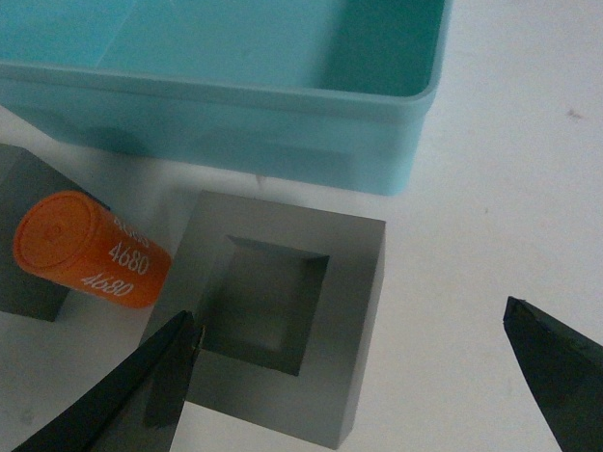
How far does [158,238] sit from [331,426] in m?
0.193

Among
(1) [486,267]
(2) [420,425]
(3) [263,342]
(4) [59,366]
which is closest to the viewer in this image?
(3) [263,342]

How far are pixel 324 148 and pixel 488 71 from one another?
6.46 inches

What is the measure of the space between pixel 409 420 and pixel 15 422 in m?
0.241

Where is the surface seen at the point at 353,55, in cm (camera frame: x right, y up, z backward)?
(4.2, 13.7, -30.7)

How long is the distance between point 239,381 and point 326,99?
0.123m

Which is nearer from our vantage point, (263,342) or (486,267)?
(263,342)

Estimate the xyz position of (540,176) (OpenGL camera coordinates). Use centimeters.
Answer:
(15.4, 3.2, -24.6)

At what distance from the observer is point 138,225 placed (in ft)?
0.936

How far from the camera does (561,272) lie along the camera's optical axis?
0.723 feet

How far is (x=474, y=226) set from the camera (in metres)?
0.240

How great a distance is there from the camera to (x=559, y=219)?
233 mm

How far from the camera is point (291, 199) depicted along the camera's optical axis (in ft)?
0.887

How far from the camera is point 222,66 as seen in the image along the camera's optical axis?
13.02 inches

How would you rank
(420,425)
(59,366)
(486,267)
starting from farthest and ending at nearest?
1. (59,366)
2. (486,267)
3. (420,425)

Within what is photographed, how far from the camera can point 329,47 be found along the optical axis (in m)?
0.315

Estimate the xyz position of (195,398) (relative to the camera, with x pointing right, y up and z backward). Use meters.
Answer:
(-0.041, -0.067, -0.147)

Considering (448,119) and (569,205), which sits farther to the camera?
(448,119)

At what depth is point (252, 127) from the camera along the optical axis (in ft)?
0.694

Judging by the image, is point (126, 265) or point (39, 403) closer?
point (126, 265)

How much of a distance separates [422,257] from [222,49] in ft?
0.819

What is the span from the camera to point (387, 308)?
229mm

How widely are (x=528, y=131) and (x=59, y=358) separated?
0.350 metres
